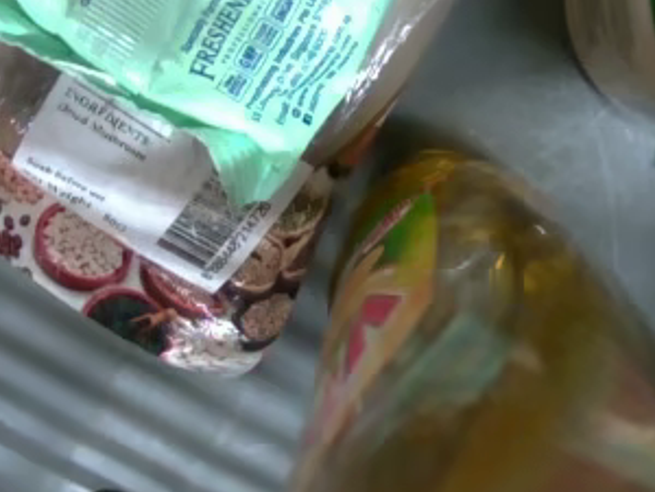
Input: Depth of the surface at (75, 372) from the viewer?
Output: Roughly 196 millimetres.
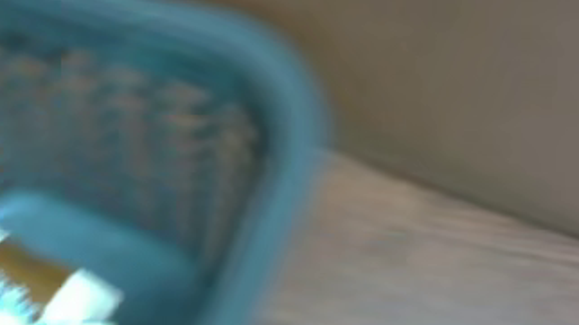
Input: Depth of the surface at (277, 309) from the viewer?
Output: Roughly 504 millimetres.
